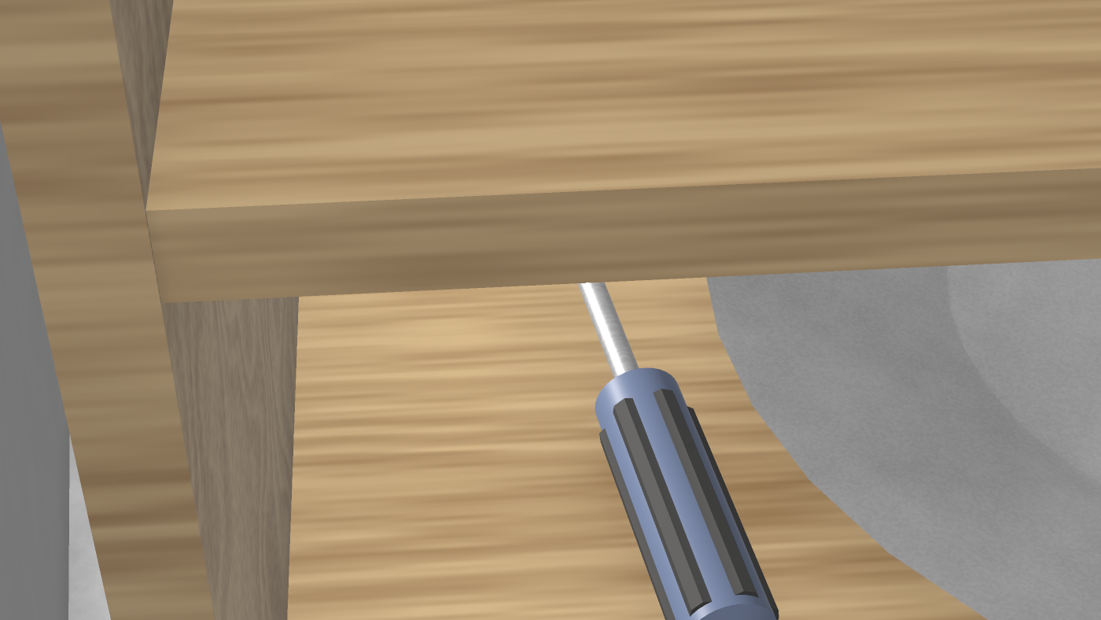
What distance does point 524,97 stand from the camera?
8.75 inches

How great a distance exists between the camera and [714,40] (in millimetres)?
231

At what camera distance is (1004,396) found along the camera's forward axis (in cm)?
39.2

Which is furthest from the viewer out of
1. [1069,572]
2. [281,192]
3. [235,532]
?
[1069,572]

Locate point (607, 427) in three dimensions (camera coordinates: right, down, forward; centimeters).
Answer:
(1.1, 2.2, 37.5)

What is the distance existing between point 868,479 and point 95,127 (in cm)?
19.8

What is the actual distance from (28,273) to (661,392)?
1.245 m

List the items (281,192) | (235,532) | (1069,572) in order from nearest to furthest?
(281,192)
(235,532)
(1069,572)

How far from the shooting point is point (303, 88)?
0.224 metres

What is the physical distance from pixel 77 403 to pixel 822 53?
9.3 cm

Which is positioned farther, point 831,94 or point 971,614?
point 971,614

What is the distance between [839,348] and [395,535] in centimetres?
9.5

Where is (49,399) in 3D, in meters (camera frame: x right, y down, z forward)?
(-0.396, 0.071, 1.579)

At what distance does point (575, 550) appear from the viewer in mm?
367

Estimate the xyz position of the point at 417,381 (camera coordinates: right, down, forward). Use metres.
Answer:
(-0.027, 0.014, 0.401)

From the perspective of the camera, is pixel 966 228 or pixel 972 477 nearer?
pixel 966 228

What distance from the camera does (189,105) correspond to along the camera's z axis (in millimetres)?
221

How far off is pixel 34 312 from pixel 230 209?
4.576ft

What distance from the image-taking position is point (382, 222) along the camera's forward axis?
0.210 m

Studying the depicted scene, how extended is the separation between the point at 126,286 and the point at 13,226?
1.324 metres

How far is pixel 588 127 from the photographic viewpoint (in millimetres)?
218

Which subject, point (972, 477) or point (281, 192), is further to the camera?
point (972, 477)

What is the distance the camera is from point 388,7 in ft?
0.776
